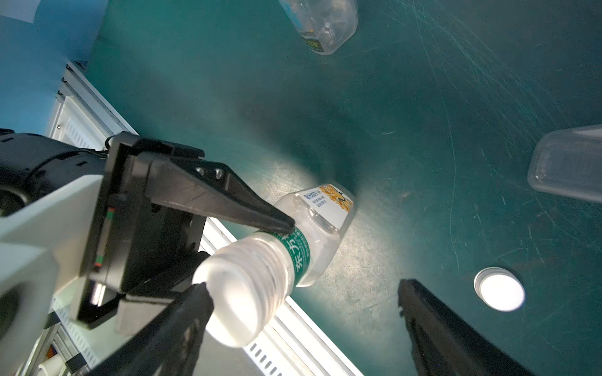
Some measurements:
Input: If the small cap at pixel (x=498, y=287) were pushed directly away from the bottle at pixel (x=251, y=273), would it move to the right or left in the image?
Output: right
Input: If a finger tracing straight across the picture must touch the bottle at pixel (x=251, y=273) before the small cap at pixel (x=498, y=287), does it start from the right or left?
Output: left
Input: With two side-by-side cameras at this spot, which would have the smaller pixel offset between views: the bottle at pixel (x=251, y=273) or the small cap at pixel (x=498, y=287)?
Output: the small cap
